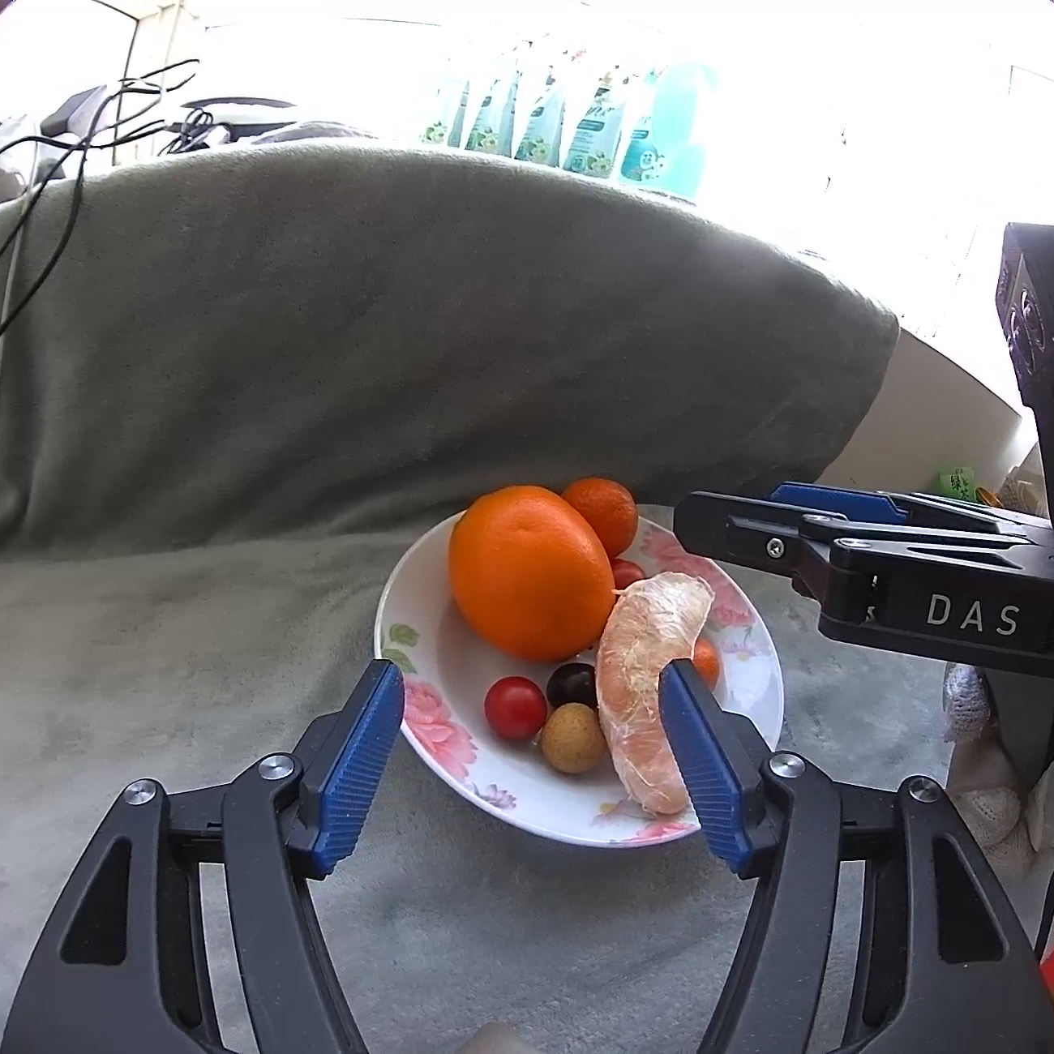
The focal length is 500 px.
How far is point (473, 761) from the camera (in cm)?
16.0
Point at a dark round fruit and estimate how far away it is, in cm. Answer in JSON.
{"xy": [571, 686], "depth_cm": 19.6}
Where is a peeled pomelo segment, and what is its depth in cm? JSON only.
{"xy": [640, 673], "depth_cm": 17.4}
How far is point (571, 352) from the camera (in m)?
0.261
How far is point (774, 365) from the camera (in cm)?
30.9
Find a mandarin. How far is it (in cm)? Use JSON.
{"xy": [602, 510], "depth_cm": 23.2}
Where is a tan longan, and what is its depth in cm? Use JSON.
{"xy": [571, 739], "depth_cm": 17.4}
